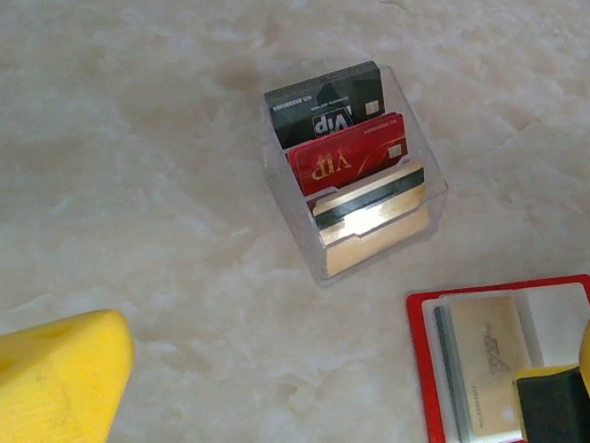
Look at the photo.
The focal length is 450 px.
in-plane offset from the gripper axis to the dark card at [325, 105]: 2 cm left, 2 cm down
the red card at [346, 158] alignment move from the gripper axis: 1 cm left, 6 cm down
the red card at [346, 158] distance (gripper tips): 22 cm
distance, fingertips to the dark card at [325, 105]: 23 cm
